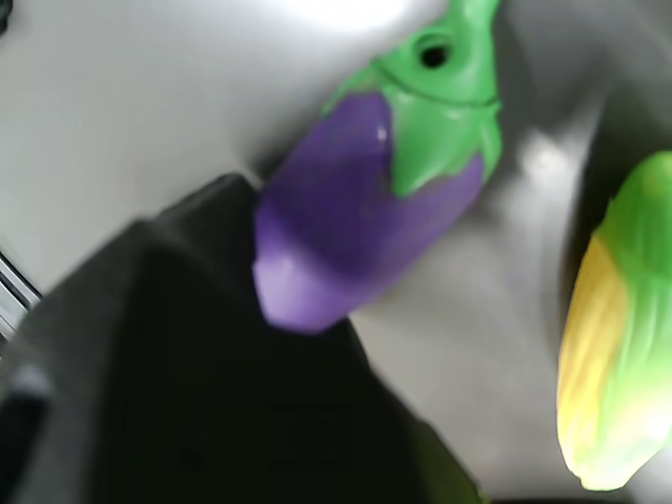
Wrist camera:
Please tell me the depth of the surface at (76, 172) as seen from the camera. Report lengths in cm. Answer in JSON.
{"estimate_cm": 12.6}
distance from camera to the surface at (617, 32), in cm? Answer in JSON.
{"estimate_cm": 6.3}
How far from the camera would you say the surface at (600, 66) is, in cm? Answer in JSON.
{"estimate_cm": 7.0}
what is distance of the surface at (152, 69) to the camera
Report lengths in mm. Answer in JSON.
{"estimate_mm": 98}
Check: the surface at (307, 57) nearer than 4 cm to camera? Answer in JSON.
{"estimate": false}
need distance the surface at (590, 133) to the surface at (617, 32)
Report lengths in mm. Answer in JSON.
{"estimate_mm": 25}
